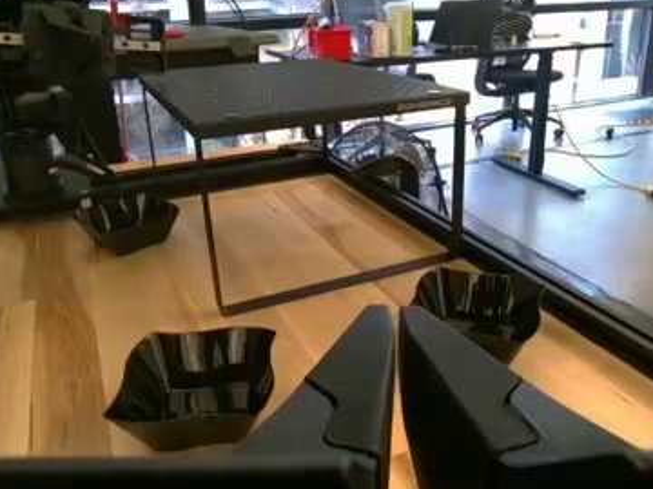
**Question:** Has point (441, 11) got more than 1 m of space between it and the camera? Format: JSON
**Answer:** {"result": true}

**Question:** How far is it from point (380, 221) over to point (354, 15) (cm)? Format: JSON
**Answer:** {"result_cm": 220.8}

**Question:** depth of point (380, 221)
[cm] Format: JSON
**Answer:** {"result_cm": 62.8}

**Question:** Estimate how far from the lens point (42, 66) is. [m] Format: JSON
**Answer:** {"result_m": 0.501}

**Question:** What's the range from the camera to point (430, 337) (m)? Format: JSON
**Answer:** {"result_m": 0.089}

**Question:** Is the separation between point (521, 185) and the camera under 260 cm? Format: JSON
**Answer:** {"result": false}

